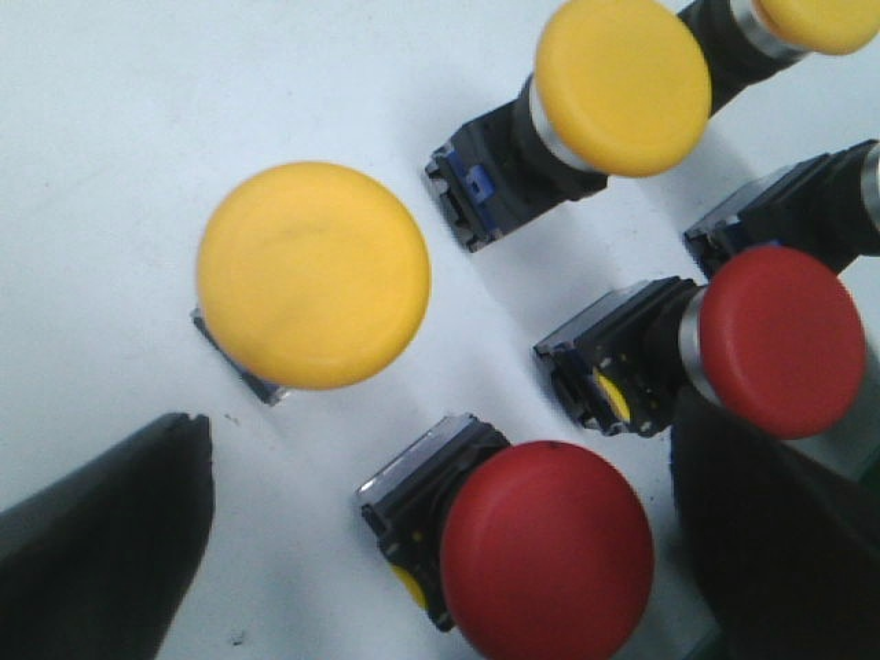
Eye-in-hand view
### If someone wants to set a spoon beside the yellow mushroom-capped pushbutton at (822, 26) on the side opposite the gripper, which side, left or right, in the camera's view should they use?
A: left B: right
B

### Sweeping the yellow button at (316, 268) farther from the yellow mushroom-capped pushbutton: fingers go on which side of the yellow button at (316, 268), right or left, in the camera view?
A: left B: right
B

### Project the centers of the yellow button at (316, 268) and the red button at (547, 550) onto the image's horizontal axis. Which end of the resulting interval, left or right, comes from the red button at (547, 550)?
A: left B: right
B

